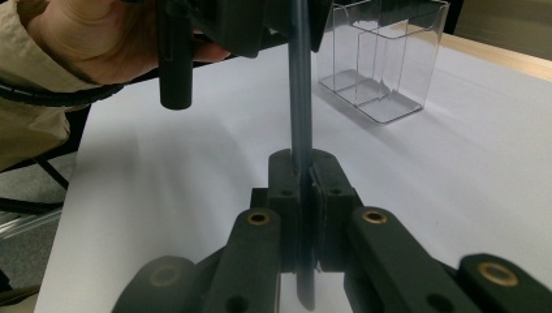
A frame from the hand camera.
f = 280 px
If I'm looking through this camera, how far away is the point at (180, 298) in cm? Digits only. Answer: 4.9
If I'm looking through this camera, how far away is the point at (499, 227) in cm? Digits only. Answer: 18.1
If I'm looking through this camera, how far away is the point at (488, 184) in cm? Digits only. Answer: 20.8
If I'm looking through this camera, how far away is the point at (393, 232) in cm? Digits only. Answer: 6.4
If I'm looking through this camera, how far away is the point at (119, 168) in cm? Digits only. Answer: 28.6
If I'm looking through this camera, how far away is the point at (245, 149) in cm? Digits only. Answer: 28.1
